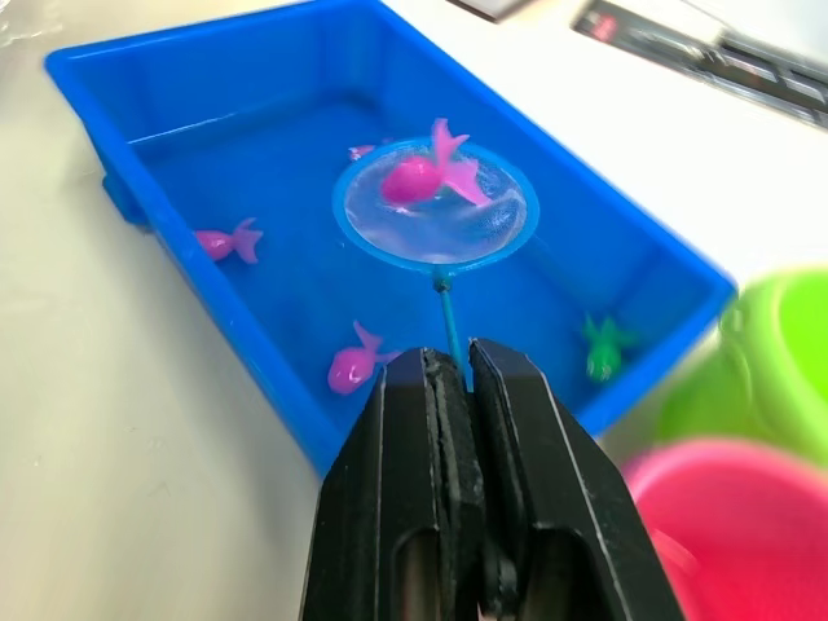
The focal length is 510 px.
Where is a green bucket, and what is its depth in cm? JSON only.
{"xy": [760, 388], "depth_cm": 18.8}
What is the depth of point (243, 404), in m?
0.237
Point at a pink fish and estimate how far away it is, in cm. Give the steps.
Pixel: (352, 369)
Endpoints: (337, 392), (377, 336)
Span in the image = sqrt((377 - 337)^2 + (392 - 336)^2) = 69 px
Real span: about 3.4 cm
Depth = focal length * real span / span in the image = 510 * 3.4 / 69 = 25.1 cm
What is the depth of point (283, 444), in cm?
22.8
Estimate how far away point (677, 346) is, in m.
0.207
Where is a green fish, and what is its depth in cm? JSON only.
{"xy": [604, 361], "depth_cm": 25.3}
